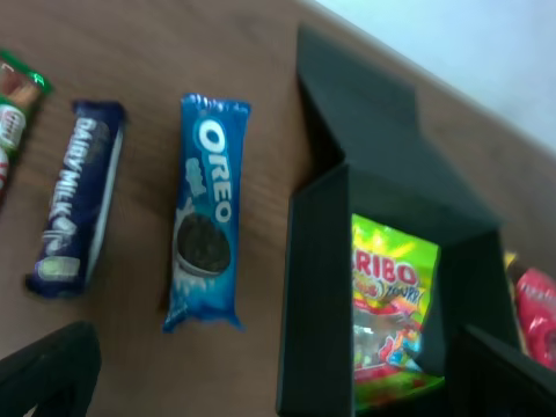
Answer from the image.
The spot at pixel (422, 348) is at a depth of 13in.
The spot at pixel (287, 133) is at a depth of 15in.
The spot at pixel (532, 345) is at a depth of 18in.
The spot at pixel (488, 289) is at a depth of 14in.
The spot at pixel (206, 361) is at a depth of 10in.
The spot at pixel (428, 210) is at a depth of 14in.
